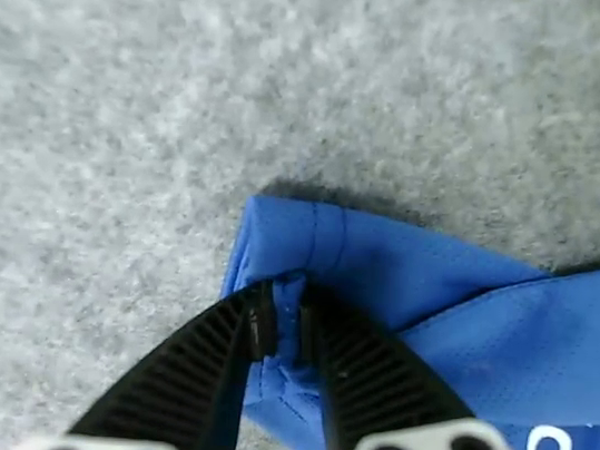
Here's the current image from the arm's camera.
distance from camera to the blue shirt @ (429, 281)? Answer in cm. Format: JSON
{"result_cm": 11.0}

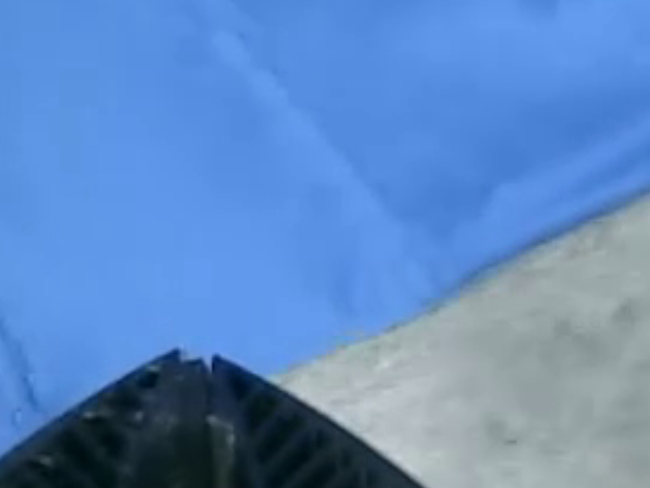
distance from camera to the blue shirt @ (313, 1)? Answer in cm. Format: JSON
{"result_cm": 20.2}

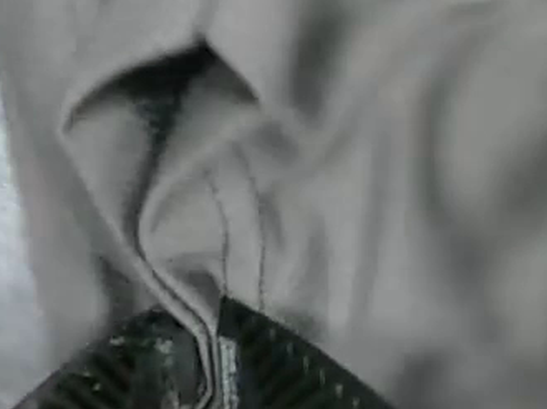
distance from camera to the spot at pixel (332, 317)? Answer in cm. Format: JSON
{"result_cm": 13.3}

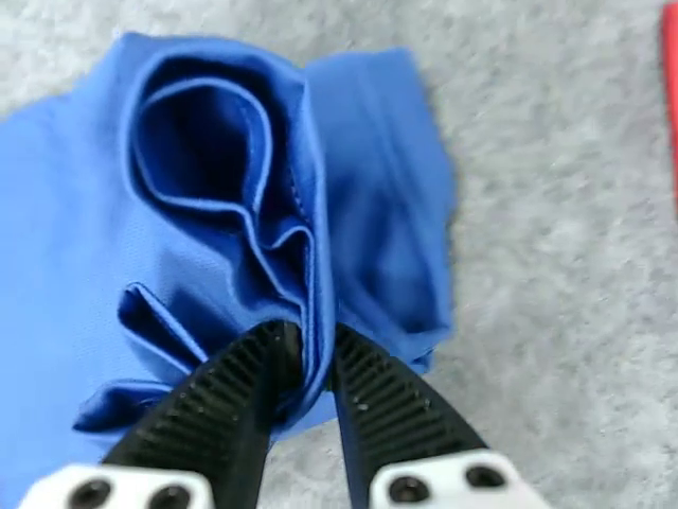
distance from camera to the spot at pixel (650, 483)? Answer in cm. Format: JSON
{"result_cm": 21.8}

